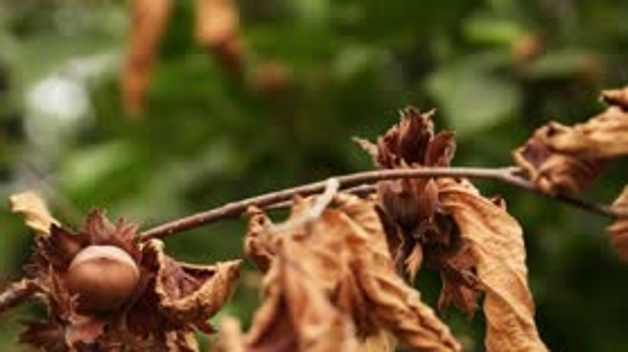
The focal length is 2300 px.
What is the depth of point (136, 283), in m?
0.536
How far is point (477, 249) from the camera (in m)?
0.521
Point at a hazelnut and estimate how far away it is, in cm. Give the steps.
Position in the image: (102, 278)
Edge pixels: (71, 292), (134, 265)
Size in pixels = sqrt((134 - 71)^2 + (292 - 265)^2) = 69 px
Actual size ≈ 1.6 cm
Distance = focal length * actual size / size in pixels = 2300 * 1.6 / 69 = 53.3 cm
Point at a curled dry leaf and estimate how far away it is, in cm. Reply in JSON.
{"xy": [507, 314], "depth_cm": 51.3}
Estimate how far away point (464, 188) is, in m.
0.530
